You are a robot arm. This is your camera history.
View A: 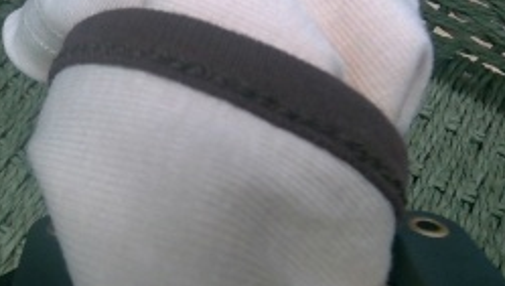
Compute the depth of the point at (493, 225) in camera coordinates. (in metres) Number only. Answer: 0.176
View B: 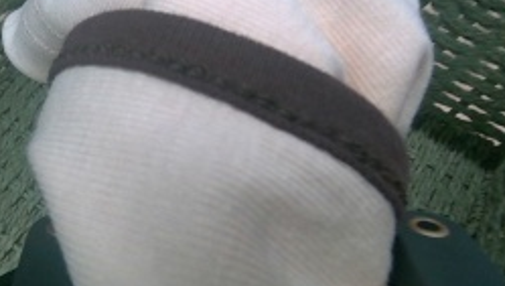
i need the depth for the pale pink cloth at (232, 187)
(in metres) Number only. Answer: 0.055
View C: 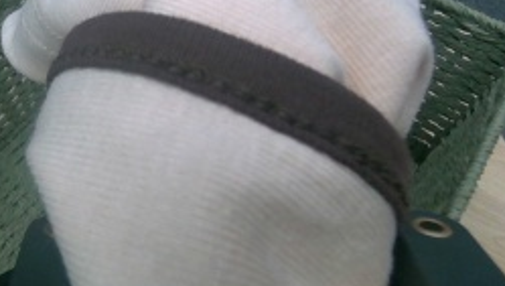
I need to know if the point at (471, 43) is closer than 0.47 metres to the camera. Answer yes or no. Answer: Yes
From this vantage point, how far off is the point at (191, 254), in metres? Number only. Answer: 0.054
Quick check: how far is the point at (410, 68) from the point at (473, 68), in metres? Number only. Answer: 0.234
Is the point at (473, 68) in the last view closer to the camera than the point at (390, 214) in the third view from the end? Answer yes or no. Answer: No
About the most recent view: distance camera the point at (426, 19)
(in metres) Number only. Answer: 0.272
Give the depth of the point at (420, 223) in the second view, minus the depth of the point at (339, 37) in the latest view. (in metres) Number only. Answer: 0.020
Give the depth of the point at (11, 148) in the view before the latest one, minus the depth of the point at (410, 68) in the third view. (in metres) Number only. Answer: 0.144
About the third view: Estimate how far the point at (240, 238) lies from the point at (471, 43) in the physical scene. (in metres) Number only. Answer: 0.256
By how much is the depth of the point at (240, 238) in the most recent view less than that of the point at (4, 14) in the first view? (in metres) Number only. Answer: 0.124
